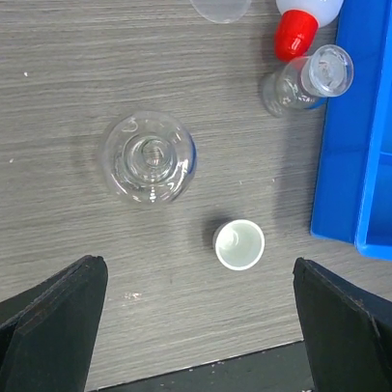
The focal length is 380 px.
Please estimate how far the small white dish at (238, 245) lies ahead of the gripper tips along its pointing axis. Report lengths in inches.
4.8

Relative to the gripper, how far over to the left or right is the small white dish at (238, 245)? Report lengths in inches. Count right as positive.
1.3

